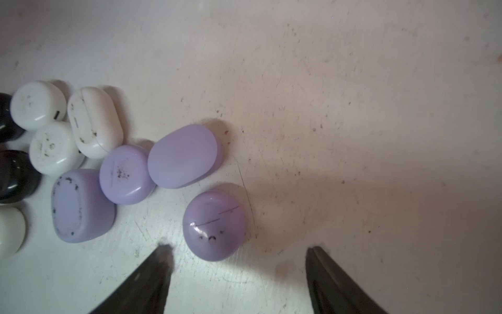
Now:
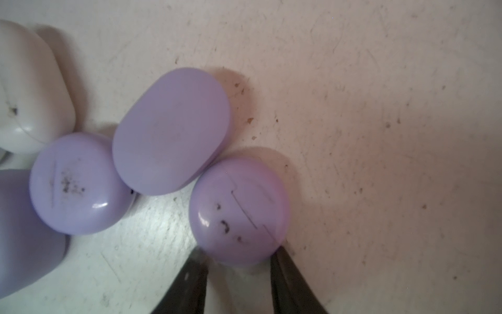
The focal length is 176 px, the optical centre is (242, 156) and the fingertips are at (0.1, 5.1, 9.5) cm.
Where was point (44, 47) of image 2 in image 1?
[109, 98]
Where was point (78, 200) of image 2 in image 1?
[125, 182]
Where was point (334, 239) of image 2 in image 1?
[283, 206]
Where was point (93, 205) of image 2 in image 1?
[133, 186]
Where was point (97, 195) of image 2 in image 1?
[136, 181]
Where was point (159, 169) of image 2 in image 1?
[173, 174]
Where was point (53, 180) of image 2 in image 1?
[112, 171]
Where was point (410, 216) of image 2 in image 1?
[334, 189]
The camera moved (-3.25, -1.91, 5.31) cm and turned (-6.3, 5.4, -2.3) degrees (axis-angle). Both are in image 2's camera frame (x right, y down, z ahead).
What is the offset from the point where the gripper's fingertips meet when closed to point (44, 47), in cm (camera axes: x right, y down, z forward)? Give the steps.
Match in image 1: (109, 98)
Lens distortion: small
With the camera's turn undone = (109, 98) rotated by (6.3, -5.4, 2.3) degrees = (77, 63)
Disparity in x = 77 - 44 = 33 px
Pixels from centre = 77 - 242 = -165 px
Depth = (focal length × move right - pixels from centre × move ahead) / disparity = (176 × (-3.25) - (-165) × 5.31) / 33 = (-572 - (-876.15)) / 33 = 304.15 / 33 = 9.2 cm
Right of the camera ≈ -10.4 cm
Down from the camera ≈ -5.4 cm
From the fingertips = (right, down, depth) - fingertips = (-10.4, -5.4, 9.2) - (0.1, 5.1, 9.5) = (-10.5, -10.5, -0.3) cm
If I closed now, would that point be between the fingertips? no
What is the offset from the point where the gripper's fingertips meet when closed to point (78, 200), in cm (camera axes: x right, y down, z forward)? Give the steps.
Match in image 1: (125, 182)
Lens distortion: small
With the camera's turn undone = (125, 182) rotated by (6.3, -5.4, 2.3) degrees = (100, 158)
Disparity in y = 158 - 200 = -42 px
Pixels from centre = 158 - 156 = 2 px
Depth = (focal length × move down - pixels from centre × move ahead) / disparity = (176 × (-1.91) - 2 × 5.31) / (-42) = (-336.16 - 10.62) / (-42) = -346.78 / (-42) = 8.3 cm
Right of the camera ≈ -7.7 cm
Down from the camera ≈ 1.9 cm
From the fingertips = (right, down, depth) - fingertips = (-7.7, 1.9, 8.3) - (0.1, 5.1, 9.5) = (-7.8, -3.2, -1.2) cm
If I closed now, would that point be between the fingertips? no
